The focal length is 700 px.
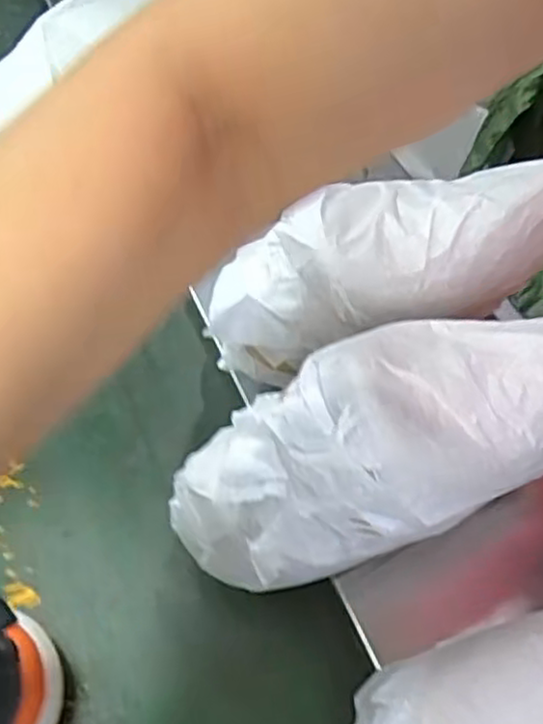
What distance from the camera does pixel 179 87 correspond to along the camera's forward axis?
0.18 m

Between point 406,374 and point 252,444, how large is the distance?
8.8cm

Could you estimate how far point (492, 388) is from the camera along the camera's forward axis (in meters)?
0.34

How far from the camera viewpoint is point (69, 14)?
72.1 cm

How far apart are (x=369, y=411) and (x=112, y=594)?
0.25 metres

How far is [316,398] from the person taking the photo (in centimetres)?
33.0

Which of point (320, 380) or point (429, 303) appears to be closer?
point (320, 380)

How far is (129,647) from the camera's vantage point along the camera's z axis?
446 millimetres

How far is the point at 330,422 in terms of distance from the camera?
0.32 m

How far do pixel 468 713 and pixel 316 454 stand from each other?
134 mm

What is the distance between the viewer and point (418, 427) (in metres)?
0.31

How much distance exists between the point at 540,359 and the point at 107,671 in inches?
12.33

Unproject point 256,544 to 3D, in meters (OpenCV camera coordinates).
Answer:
(-0.007, 0.088, 0.347)

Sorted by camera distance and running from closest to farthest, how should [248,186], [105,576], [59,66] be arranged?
[248,186] < [105,576] < [59,66]

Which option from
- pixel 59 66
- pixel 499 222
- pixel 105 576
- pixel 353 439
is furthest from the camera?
pixel 59 66

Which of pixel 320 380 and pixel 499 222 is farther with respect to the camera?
pixel 499 222

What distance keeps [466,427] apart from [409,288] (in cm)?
11.3

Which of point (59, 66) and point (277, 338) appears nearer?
point (277, 338)

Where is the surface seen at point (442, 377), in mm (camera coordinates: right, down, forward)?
(82, 7, 333)

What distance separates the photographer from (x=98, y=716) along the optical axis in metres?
0.42

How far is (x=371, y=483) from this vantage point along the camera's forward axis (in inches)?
12.62

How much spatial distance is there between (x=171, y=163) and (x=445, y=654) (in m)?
0.30

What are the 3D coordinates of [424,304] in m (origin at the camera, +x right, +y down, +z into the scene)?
(0.095, -0.036, 0.425)
